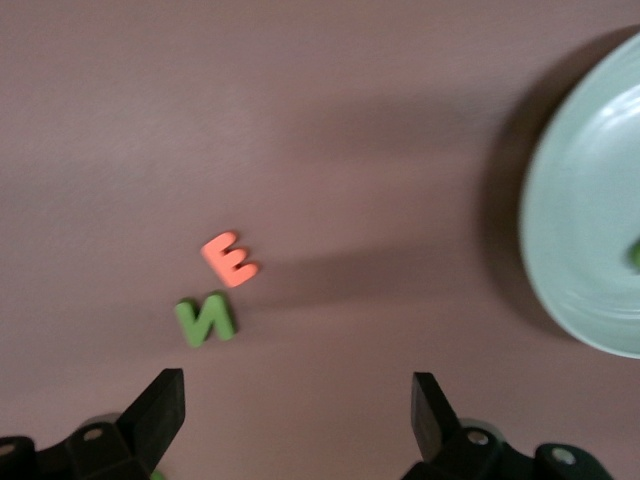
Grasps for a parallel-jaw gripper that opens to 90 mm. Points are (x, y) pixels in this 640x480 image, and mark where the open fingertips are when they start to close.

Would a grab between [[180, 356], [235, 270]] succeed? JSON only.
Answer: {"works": false, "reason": "blocked"}

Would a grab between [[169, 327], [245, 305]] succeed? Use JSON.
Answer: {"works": true}

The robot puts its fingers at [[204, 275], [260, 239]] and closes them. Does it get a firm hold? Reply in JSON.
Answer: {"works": true}

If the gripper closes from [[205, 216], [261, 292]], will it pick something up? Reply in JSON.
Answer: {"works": true}

